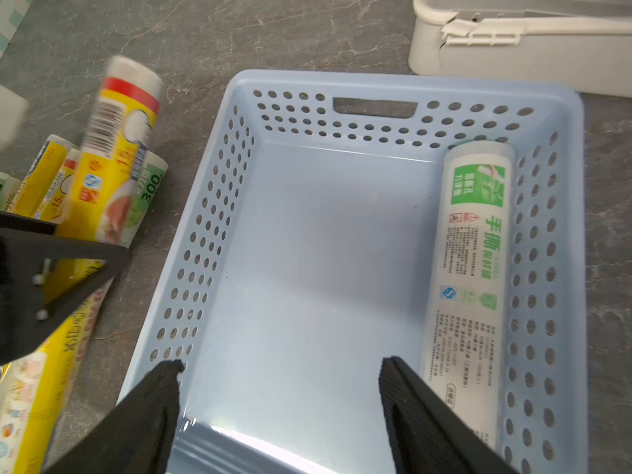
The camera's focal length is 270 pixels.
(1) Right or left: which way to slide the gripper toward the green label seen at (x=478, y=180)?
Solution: right
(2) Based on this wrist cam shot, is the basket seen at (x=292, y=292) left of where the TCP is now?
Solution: No.
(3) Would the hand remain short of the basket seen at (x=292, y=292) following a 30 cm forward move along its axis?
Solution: No.
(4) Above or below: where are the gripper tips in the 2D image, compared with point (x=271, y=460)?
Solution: Above.
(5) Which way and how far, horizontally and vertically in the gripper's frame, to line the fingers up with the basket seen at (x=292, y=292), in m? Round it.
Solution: right 0.01 and down 0.08
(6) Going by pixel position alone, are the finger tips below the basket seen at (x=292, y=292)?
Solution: Yes.
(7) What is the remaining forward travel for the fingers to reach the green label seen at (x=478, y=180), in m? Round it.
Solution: 0.14
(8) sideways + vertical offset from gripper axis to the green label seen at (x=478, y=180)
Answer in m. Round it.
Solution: right 0.15 and up 0.03
